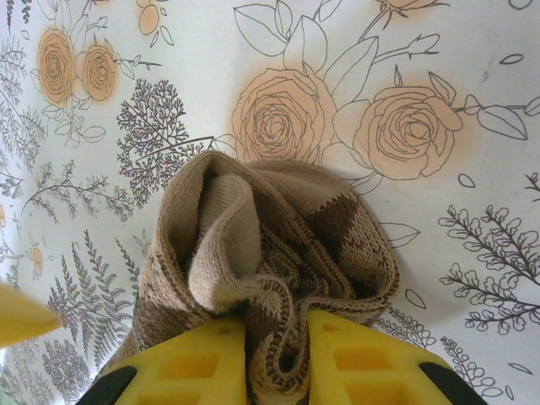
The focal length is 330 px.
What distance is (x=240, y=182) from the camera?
8.3 cm

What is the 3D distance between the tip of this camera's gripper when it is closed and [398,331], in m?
0.039

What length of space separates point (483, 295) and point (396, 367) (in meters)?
0.042

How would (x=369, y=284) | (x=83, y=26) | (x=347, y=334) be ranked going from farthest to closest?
(x=83, y=26) > (x=369, y=284) > (x=347, y=334)

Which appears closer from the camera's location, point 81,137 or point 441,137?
point 441,137

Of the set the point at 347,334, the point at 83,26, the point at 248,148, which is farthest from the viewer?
the point at 83,26

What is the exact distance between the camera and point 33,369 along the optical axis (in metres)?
0.263

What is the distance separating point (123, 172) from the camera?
0.161 meters

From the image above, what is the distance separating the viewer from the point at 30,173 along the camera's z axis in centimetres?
21.4

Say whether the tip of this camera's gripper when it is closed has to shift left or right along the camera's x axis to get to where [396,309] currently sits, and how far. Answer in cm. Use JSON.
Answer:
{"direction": "right", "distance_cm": 3.7}

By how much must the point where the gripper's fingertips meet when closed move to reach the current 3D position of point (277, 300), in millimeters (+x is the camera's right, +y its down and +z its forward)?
(0, -14, -22)

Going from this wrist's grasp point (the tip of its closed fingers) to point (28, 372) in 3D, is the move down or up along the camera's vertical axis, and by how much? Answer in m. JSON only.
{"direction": "down", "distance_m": 0.105}

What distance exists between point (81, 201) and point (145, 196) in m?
0.058

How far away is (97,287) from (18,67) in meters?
0.144

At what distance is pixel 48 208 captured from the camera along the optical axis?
0.209 meters

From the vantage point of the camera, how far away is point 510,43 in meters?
0.076

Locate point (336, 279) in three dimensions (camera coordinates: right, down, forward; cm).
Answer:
(1.8, 2.2, 9.3)

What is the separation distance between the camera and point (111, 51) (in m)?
0.153

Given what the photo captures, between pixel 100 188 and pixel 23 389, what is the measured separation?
0.235 m

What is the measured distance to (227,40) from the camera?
118mm

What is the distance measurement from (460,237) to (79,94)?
0.607ft

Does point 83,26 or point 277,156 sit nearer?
point 277,156

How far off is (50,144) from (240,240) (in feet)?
0.589

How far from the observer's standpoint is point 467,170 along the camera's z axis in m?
0.085

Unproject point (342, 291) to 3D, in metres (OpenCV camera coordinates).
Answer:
(0.020, 0.025, 0.093)

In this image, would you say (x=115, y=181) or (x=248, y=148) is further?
(x=115, y=181)

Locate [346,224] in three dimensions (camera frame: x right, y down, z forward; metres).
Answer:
(0.021, 0.007, 0.095)
